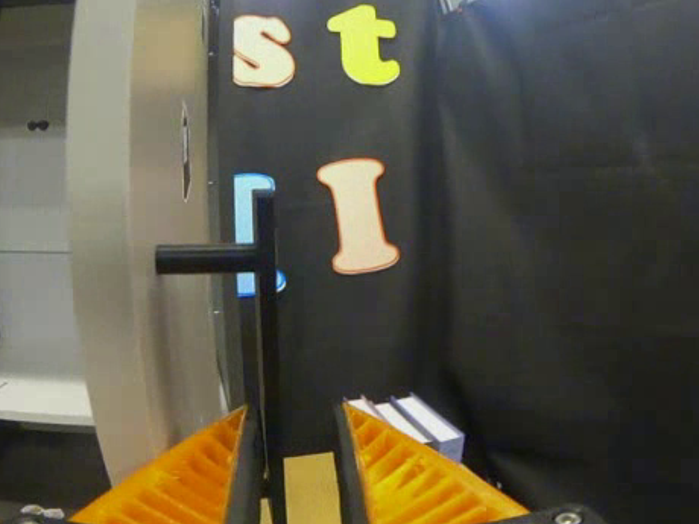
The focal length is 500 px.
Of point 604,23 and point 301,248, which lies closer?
point 604,23

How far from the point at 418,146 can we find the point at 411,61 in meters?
0.291

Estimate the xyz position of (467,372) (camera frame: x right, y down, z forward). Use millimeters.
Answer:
(306, 334, 1241)

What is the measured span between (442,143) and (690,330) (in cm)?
85.0

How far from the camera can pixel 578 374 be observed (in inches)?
38.55

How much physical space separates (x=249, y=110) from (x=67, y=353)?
805mm

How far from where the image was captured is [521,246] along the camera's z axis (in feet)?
3.651

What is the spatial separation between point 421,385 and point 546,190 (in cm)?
64.3

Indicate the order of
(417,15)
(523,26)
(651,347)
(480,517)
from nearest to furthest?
(480,517) < (651,347) < (523,26) < (417,15)

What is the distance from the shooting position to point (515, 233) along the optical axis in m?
1.128

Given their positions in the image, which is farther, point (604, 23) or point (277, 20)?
point (277, 20)

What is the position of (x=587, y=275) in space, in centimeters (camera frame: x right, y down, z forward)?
(50.0, 4.6, 96.8)

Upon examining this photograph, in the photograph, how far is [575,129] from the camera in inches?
38.39

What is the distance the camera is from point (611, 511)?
857 mm

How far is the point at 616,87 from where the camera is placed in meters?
0.872

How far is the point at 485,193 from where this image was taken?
120.3 centimetres

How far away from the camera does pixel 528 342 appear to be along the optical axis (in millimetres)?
1093
